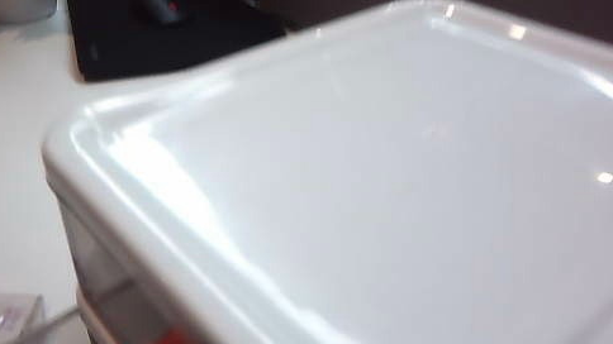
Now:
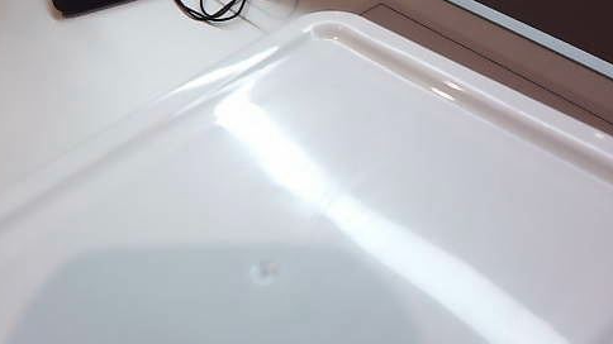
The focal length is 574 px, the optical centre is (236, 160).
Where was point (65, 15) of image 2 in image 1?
[87, 81]
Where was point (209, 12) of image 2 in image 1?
hidden
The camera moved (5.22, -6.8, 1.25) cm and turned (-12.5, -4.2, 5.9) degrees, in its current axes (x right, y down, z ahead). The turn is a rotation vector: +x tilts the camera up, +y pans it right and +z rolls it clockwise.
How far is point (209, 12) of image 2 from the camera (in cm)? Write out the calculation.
Same point in image 1: hidden, so can't triangulate
Estimated depth ~ 66.4 cm
